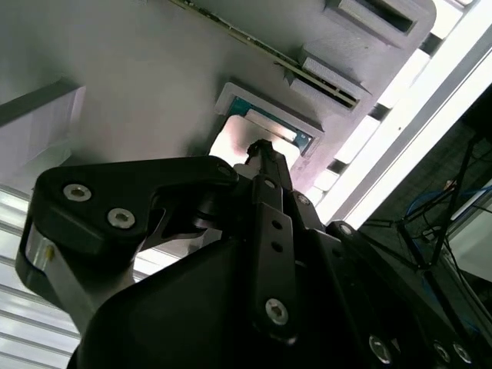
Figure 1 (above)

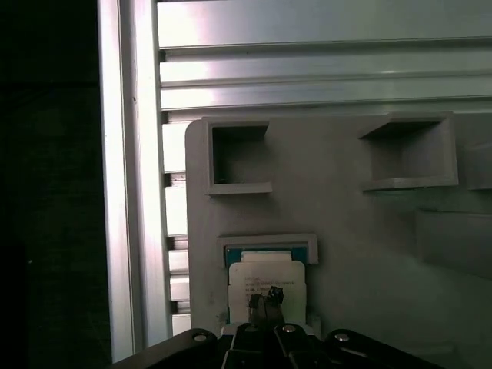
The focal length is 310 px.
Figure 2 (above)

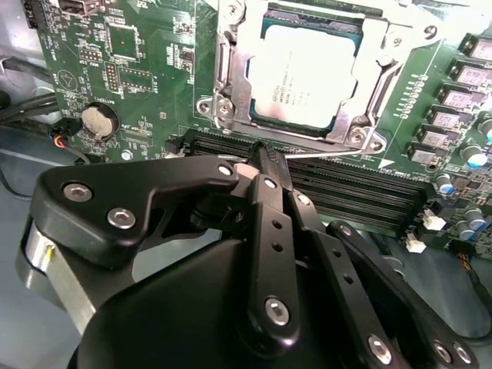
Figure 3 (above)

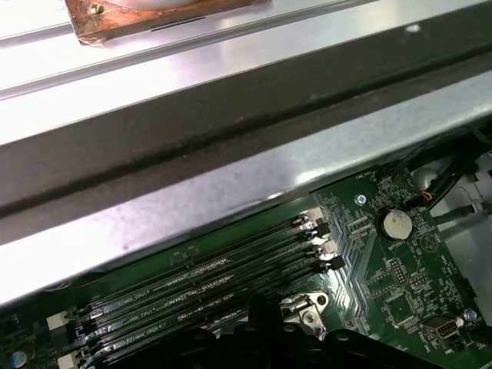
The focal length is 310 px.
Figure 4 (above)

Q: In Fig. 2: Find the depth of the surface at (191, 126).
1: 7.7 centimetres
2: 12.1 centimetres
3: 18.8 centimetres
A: 3: 18.8 centimetres
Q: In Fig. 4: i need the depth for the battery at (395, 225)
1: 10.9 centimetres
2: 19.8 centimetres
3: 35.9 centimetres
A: 2: 19.8 centimetres
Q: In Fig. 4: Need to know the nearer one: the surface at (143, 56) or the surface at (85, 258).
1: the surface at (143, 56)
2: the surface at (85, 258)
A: 2: the surface at (85, 258)
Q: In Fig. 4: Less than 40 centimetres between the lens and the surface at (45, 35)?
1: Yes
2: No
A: 1: Yes
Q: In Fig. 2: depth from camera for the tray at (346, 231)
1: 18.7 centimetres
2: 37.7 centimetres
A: 1: 18.7 centimetres
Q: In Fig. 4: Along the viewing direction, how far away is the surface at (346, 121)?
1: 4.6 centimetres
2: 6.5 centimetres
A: 1: 4.6 centimetres
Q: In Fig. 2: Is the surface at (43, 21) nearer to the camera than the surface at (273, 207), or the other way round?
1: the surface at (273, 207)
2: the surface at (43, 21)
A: 1: the surface at (273, 207)
